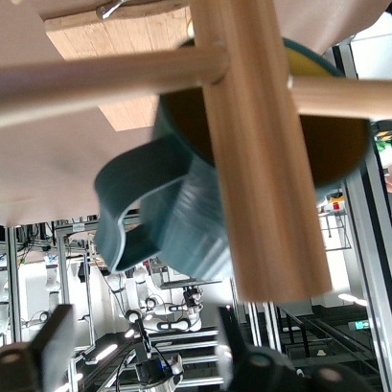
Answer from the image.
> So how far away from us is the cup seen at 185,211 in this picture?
It's 13.1 centimetres away.
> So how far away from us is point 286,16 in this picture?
It's 45.9 centimetres away.
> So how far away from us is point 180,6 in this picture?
It's 39.3 centimetres away.
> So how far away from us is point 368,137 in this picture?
It's 12.8 centimetres away.
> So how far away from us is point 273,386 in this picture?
It's 10.3 centimetres away.
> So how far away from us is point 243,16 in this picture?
It's 10.0 centimetres away.
